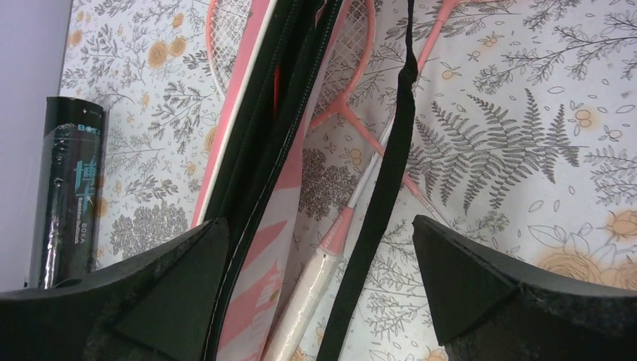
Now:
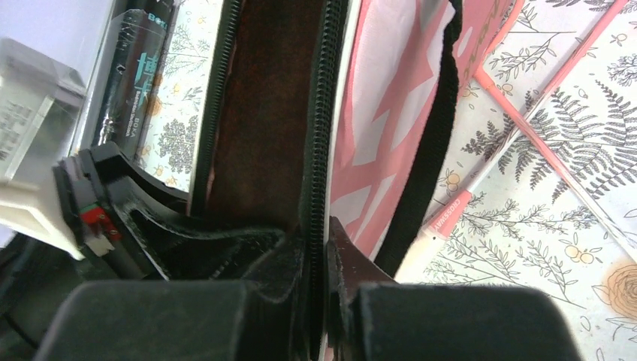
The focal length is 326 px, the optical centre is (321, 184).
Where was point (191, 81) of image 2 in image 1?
[130, 176]
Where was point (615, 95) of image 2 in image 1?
[487, 103]
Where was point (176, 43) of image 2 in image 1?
[112, 144]
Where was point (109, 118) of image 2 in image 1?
[55, 230]
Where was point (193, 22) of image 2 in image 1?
[123, 122]
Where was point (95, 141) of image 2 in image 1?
[44, 256]
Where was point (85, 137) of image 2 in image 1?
[33, 258]
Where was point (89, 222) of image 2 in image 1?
moved
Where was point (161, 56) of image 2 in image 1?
[100, 159]
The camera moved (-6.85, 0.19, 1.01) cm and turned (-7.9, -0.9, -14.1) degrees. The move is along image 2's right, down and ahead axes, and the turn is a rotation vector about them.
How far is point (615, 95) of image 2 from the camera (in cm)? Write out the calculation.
Same point in image 1: (487, 103)
Lens distortion: small
Without the rotation = (487, 103) rotated by (7.9, 0.9, 14.1) degrees = (521, 99)
Disparity in x = 521 - 615 = -94 px
Pixels from centre = 521 - 321 = 200 px
Depth = (focal length * move right - pixels from centre * move ahead) / disparity = (326 * (-6.85) - 200 * 1.01) / (-94) = (-2233.1 - 202) / (-94) = -2435.1 / (-94) = 25.9 cm
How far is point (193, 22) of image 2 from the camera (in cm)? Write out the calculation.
Same point in image 1: (123, 122)
Lens distortion: small
Without the rotation = (123, 122) rotated by (7.9, 0.9, 14.1) degrees = (148, 27)
Disparity in x = 148 - 193 = -45 px
Pixels from centre = 148 - 321 = -173 px
Depth = (focal length * move right - pixels from centre * move ahead) / disparity = (326 * (-6.85) - (-173) * 1.01) / (-45) = (-2233.1 - (-174.73)) / (-45) = -2058.37 / (-45) = 45.7 cm
